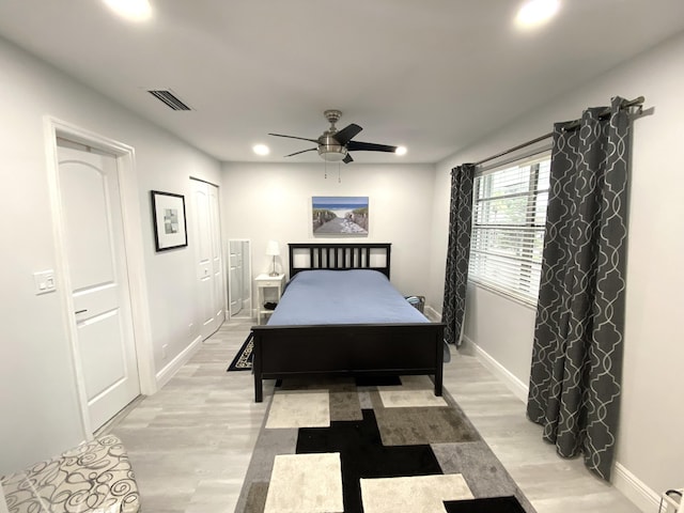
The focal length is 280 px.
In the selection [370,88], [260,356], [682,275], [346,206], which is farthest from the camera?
[346,206]

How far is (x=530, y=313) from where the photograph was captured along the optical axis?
2434 millimetres

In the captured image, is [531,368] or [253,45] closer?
[253,45]

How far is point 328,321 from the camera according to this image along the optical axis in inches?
99.7

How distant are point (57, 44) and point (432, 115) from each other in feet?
8.12

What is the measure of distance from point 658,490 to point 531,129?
2.46 metres

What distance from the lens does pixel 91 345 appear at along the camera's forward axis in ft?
6.79

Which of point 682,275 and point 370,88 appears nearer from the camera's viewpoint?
point 682,275

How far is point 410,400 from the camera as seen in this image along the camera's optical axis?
2488 mm

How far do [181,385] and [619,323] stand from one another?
342 cm

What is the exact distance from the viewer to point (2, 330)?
142 centimetres

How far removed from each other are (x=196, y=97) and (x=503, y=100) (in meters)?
2.31

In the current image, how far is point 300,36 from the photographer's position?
1.40m

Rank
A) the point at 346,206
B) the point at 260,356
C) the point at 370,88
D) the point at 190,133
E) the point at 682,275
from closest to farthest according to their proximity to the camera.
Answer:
the point at 682,275 < the point at 370,88 < the point at 260,356 < the point at 190,133 < the point at 346,206

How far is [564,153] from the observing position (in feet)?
6.22

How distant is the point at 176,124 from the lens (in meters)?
2.67

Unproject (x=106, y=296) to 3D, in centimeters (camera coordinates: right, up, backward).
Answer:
(-184, -31, -220)

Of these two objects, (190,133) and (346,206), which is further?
(346,206)

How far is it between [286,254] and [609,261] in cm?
387

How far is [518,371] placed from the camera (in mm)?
2574

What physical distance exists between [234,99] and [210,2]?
971mm

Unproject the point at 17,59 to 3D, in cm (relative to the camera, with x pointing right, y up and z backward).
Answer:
(-171, 104, -149)

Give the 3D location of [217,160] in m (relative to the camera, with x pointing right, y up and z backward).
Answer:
(-1.87, 1.44, -4.24)
